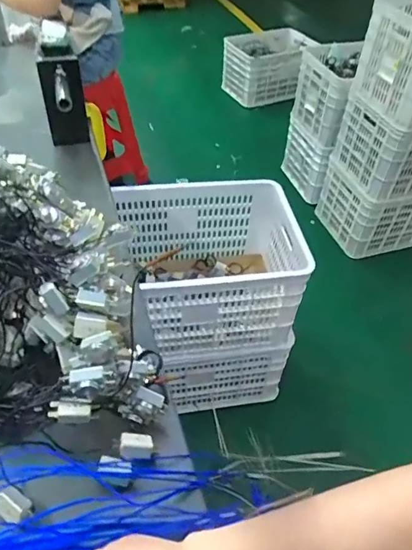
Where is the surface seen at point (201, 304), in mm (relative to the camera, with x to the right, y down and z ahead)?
(-10, 66, 1003)

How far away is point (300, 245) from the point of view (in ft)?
3.360

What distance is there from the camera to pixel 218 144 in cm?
232.7

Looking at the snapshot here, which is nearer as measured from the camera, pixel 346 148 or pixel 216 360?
pixel 216 360

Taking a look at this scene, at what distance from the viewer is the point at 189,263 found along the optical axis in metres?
1.336

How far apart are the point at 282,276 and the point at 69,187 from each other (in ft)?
1.823

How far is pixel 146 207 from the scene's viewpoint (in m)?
1.196

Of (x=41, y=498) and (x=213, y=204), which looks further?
(x=213, y=204)

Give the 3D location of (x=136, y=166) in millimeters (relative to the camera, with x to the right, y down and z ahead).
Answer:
(-318, -496, 2048)

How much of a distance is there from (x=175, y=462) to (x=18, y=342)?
0.906 feet

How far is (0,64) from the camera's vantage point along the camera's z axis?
1.406m

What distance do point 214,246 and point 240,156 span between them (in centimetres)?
106.7

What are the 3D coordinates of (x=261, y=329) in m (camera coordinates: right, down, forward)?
(0.140, 0.138, 1.117)

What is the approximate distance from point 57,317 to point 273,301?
0.590m

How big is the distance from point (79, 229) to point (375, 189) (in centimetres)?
125.2

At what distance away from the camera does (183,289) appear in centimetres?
95.9

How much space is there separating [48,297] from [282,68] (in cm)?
236.3

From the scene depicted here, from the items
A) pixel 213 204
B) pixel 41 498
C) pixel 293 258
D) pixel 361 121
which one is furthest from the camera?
pixel 361 121

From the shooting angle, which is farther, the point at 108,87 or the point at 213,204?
the point at 108,87

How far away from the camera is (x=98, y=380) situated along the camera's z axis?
49.4 centimetres

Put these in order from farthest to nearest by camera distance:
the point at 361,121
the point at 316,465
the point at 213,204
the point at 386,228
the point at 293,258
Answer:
1. the point at 386,228
2. the point at 361,121
3. the point at 213,204
4. the point at 293,258
5. the point at 316,465

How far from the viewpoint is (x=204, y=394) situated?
1302 millimetres

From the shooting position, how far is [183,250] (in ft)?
4.307
